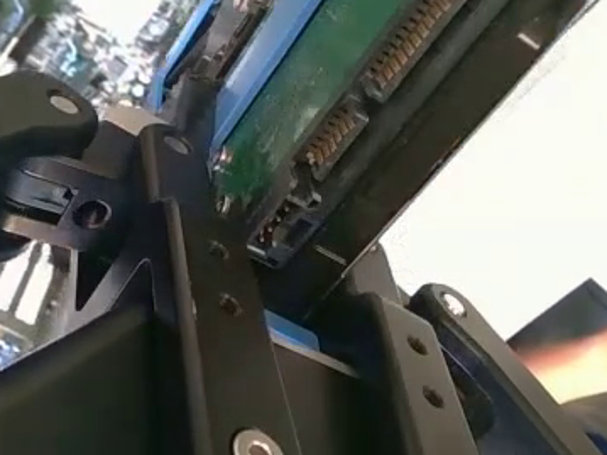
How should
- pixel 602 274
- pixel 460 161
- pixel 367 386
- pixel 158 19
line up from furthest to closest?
pixel 602 274
pixel 460 161
pixel 158 19
pixel 367 386

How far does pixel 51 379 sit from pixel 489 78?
0.236 feet

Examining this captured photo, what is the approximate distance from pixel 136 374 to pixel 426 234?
0.514 meters

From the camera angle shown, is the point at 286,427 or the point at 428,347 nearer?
the point at 286,427

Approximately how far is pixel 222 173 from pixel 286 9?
3.4cm

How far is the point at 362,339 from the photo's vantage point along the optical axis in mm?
106

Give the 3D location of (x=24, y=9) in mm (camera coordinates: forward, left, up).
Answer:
(414, 184, 144)

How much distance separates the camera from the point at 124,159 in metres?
0.111

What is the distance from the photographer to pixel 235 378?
0.247 feet

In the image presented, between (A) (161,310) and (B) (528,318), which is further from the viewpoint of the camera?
(B) (528,318)

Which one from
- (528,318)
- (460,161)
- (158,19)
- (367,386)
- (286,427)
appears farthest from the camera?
(528,318)

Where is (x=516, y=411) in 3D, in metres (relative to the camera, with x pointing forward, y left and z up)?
(0.109, -0.032, -0.028)

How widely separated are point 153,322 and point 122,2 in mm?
382

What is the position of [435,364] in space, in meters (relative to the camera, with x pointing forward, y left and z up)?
(0.100, -0.018, -0.019)

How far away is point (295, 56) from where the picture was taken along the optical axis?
4.67 inches

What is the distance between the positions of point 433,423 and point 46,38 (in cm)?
41.6

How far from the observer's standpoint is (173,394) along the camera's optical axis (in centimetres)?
7.3

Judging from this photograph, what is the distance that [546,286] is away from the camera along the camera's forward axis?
626 mm

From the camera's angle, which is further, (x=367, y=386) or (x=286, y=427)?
(x=367, y=386)

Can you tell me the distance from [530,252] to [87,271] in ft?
1.774

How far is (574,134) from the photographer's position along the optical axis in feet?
1.748

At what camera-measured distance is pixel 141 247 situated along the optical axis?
9.6 cm

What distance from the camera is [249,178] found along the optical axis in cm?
11.8
